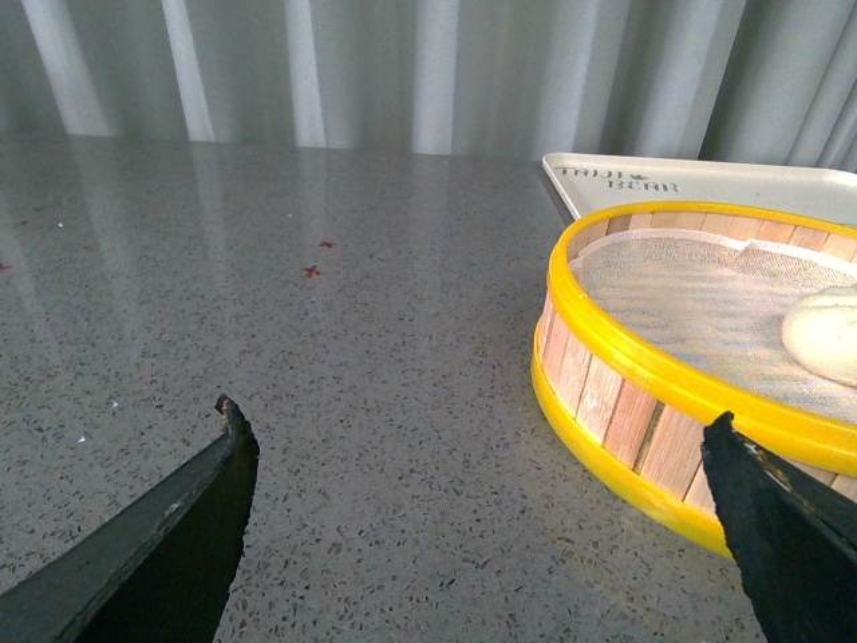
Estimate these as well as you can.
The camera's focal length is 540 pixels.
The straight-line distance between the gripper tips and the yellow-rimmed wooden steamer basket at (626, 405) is 13 centimetres.
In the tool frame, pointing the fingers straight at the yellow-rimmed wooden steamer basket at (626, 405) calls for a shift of 7 centimetres to the right and 6 centimetres down.
